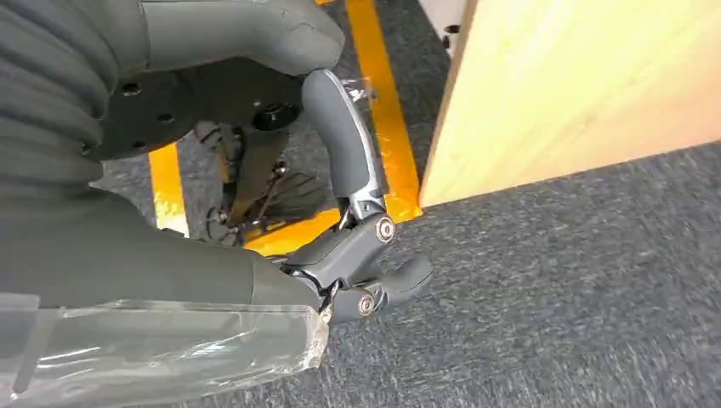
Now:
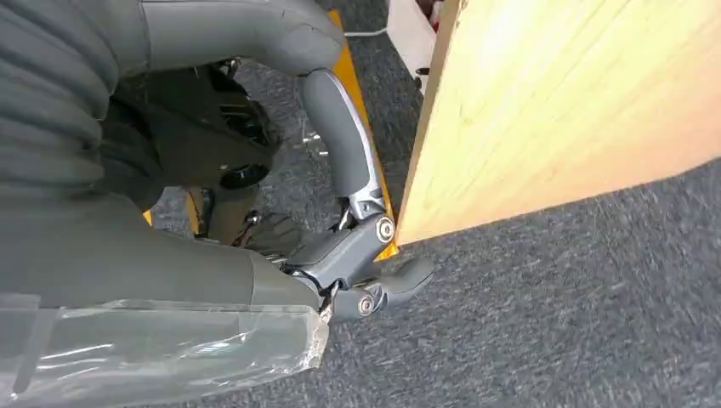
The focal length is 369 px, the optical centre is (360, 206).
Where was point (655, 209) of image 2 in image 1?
[693, 175]
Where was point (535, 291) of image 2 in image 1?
[560, 256]
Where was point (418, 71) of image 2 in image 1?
[447, 29]
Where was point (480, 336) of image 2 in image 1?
[503, 298]
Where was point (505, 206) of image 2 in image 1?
[534, 166]
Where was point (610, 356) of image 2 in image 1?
[636, 322]
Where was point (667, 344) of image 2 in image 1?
[698, 312]
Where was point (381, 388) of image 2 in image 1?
[402, 345]
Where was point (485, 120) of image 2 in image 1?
[524, 43]
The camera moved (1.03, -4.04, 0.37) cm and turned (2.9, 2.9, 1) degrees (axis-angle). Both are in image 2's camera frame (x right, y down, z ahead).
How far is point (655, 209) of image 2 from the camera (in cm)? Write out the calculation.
Match in image 1: (693, 175)
Lens distortion: small
Corrected for the turn = (693, 175) rotated by (-2.9, -2.9, -1) degrees = (659, 189)
Parallax in y = 189 - 209 = -20 px
Pixels from centre = 189 - 206 = -17 px
Depth = (focal length * move down - pixels from centre * move ahead) / parallax = (369 * (-4.04) - (-17) * 0.37) / (-20) = (-1490.76 - (-6.29)) / (-20) = -1484.47 / (-20) = 74.2 cm
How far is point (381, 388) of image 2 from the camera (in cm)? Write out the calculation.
Match in image 1: (402, 345)
Lens distortion: small
Corrected for the turn = (402, 345) rotated by (-2.9, -2.9, -1) degrees = (386, 365)
Parallax in y = 365 - 388 = -23 px
Pixels from centre = 365 - 206 = 159 px
Depth = (focal length * move down - pixels from centre * move ahead) / parallax = (369 * (-4.04) - 159 * 0.37) / (-23) = (-1490.76 - 58.83) / (-23) = -1549.59 / (-23) = 67.4 cm
